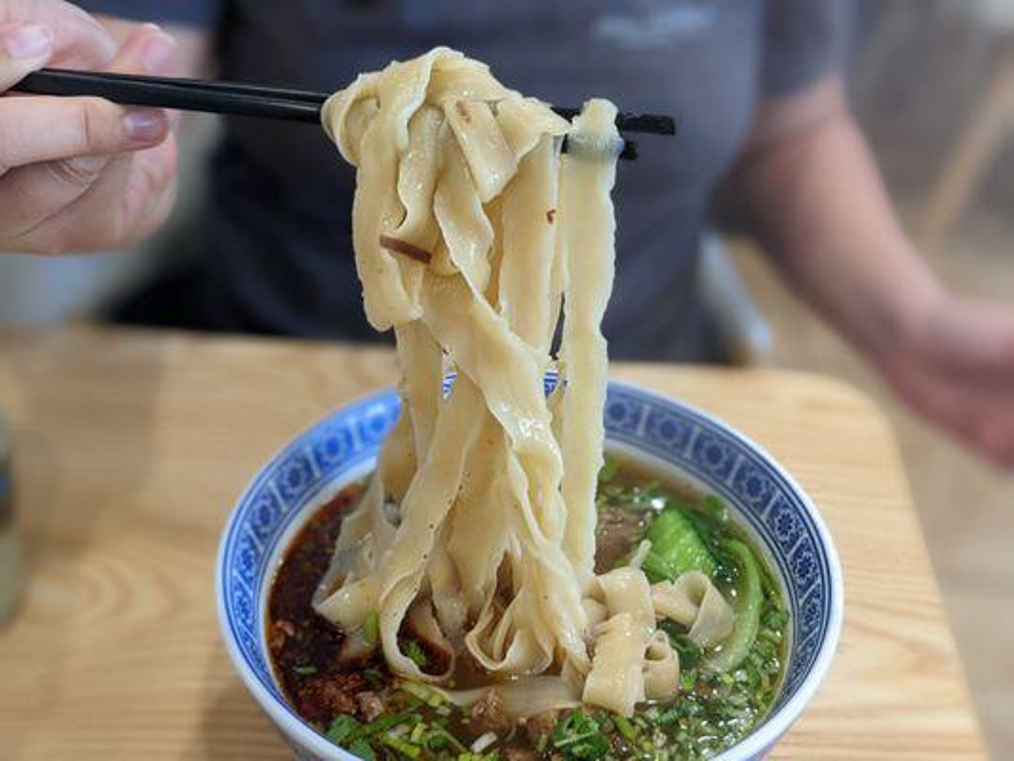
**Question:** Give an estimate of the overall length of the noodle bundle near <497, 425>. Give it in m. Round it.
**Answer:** Approx. 0.21 m

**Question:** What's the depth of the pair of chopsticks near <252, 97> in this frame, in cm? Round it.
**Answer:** Approx. 54 cm

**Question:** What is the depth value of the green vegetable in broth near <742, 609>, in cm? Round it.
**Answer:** Approx. 58 cm

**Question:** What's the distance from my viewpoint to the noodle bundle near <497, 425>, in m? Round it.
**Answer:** Approx. 0.56 m

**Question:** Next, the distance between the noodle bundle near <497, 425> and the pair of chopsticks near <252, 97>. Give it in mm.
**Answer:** Approx. 131 mm

